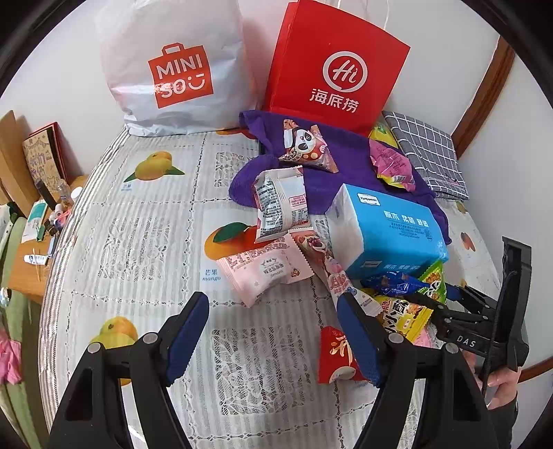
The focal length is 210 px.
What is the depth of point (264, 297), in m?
0.190
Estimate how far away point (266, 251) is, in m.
0.198
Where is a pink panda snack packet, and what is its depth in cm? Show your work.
Pixel: (279, 262)
Edges: (231, 284), (299, 250)
Apparent size = sqrt((299 - 231)**2 + (284 - 250)**2) = 76 px
Real size ~ 7.3 cm
Depth = focal length * real size / apparent size = 210 * 7.3 / 76 = 20.2 cm
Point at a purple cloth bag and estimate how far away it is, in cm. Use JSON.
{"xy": [348, 149], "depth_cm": 38.3}
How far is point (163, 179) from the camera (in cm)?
24.3
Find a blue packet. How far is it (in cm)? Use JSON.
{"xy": [394, 284], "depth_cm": 17.8}
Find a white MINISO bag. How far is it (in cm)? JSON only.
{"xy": [177, 72], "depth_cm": 21.4}
